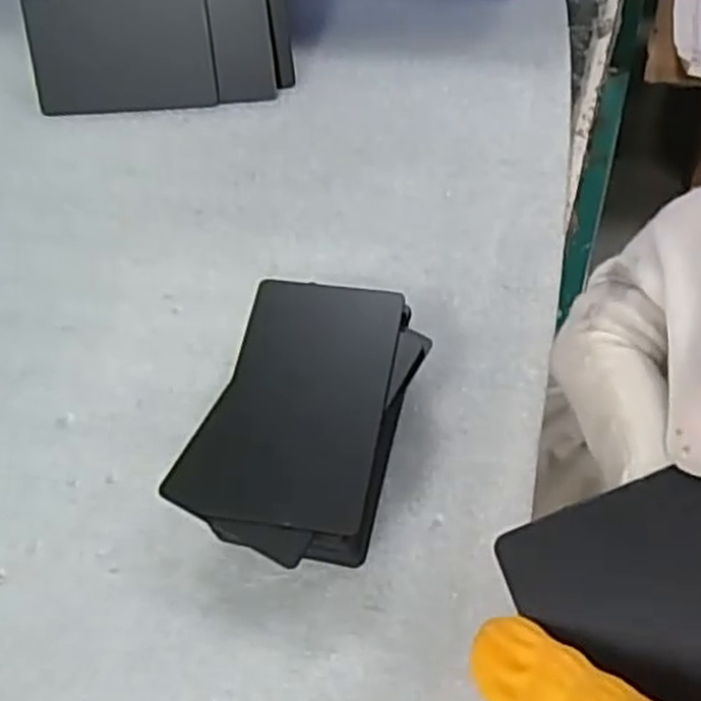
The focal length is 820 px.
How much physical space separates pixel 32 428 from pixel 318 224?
0.452 feet

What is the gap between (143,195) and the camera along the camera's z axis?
0.374 meters

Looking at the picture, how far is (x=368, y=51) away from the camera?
1.276ft

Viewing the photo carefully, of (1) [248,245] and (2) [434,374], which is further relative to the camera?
(1) [248,245]

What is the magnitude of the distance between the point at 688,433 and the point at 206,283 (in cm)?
23.5

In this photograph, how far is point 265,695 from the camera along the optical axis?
275 mm

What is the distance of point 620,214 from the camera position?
1.247 meters

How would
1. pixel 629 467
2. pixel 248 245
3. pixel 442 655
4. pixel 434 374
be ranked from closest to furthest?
pixel 629 467 → pixel 442 655 → pixel 434 374 → pixel 248 245

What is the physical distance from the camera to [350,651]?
0.277 meters

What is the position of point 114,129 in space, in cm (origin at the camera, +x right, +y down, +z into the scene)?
(-10.7, -10.4, 39.3)

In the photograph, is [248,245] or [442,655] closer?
[442,655]

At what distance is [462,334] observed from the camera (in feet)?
1.049

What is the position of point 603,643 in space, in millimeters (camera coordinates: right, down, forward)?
(48, 54, 149)

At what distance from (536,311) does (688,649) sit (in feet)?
0.598

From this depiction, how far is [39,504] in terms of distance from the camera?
321mm

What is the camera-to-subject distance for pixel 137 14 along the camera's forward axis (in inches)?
15.18

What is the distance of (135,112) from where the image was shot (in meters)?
0.397

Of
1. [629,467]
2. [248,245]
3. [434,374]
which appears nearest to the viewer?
[629,467]

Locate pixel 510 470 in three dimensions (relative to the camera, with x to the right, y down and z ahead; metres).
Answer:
(0.059, 0.043, 0.292)

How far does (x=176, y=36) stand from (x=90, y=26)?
0.129ft

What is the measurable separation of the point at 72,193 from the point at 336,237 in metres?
0.125

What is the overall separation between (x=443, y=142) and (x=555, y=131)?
50mm

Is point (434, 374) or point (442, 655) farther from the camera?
point (434, 374)
